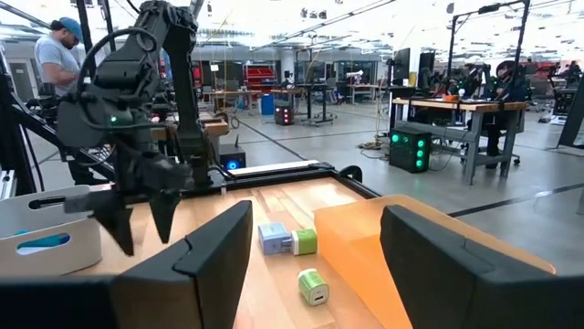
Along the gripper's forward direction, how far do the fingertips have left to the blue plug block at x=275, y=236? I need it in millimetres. ~316 mm
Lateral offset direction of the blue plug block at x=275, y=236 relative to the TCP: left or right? left
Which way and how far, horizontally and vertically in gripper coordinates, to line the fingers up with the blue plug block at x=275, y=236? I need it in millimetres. 37 mm left, then 228 mm down
